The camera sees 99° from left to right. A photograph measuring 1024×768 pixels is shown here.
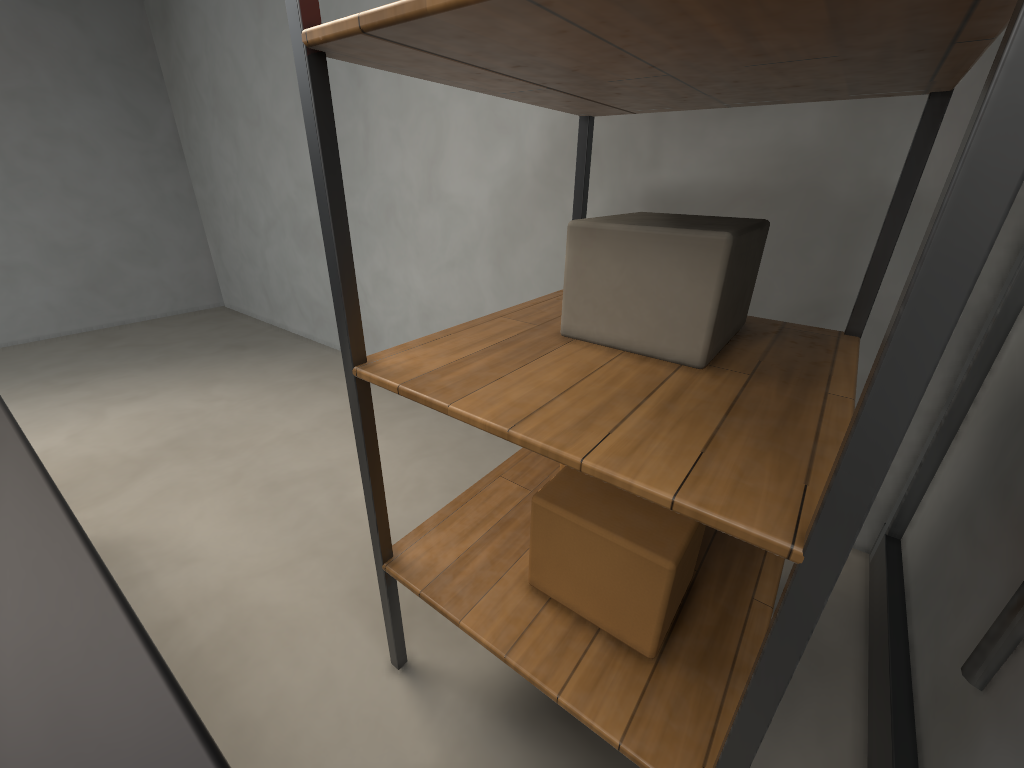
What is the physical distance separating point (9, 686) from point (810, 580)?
1020 millimetres

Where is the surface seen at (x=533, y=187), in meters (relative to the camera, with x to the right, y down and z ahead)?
(0.112, -1.027, 2.291)

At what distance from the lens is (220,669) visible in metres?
1.423

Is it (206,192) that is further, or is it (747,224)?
(206,192)

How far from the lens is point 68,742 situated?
517mm

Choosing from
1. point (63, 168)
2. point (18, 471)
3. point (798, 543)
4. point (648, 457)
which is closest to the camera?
point (798, 543)

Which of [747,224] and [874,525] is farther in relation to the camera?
[874,525]

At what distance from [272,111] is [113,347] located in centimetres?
257.9

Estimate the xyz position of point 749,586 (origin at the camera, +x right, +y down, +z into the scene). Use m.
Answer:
(0.639, 0.545, 1.180)

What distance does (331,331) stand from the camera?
398.6cm

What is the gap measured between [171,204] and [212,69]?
1.596 m

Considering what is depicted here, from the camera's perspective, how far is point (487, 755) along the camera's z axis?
1224 mm

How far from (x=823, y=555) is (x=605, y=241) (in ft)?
2.472

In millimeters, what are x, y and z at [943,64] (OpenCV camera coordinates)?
(749, -554, 761)

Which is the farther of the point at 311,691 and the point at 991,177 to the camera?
the point at 311,691

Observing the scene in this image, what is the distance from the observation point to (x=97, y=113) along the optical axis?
13.230ft

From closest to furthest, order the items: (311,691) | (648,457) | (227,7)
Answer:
(648,457), (311,691), (227,7)

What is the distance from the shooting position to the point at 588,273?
1071mm

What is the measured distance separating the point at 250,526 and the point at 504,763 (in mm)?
1470

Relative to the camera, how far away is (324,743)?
4.079ft

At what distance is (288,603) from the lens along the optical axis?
5.400 ft

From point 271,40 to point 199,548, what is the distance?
11.279ft

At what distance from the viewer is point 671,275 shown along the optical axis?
95.5cm
